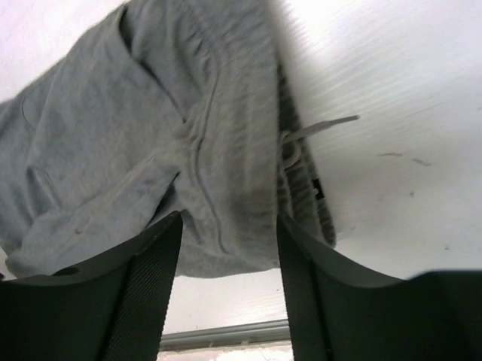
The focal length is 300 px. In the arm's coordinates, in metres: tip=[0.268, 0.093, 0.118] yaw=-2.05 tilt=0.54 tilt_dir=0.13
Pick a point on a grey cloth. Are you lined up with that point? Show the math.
Grey cloth: pixel (151, 123)
Where the gripper would land: (254, 181)
Offset right in the picture ≈ -0.115 m
Offset up in the picture ≈ 0.013 m
Picture right, in the arm's axes = (cos(yaw), sin(yaw)) = (cos(-2.05), sin(-2.05)) = (-0.461, -0.887)
Picture up, in the arm's axes = (-sin(yaw), cos(yaw)) = (0.887, -0.461)
Move = offset right × picture right + offset up × picture up = -0.115 × (-0.461, -0.887) + 0.013 × (0.887, -0.461) = (0.065, 0.096) m
Target = tip + move = (0.268, 0.093) + (0.065, 0.096) = (0.333, 0.189) m
Length of the move = √(0.065² + 0.096²) = 0.116 m
Lined up (within 0.02 m)? 0.116 ≥ 0.02, so no
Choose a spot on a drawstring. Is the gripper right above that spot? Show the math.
Drawstring: pixel (288, 137)
Where the gripper would land: (254, 181)
Offset right in the picture ≈ 0.011 m
Offset up in the picture ≈ 0.015 m
Picture right, in the arm's axes = (cos(yaw), sin(yaw)) = (cos(-2.05), sin(-2.05)) = (-0.461, -0.887)
Picture up, in the arm's axes = (-sin(yaw), cos(yaw)) = (0.887, -0.461)
Move = offset right × picture right + offset up × picture up = 0.011 × (-0.461, -0.887) + 0.015 × (0.887, -0.461) = (0.008, -0.017) m
Target = tip + move = (0.268, 0.093) + (0.008, -0.017) = (0.276, 0.076) m
Length of the move = √(0.008² + (-0.017)²) = 0.019 m
Lined up (within 0.02 m)? 0.019 < 0.02, so yes
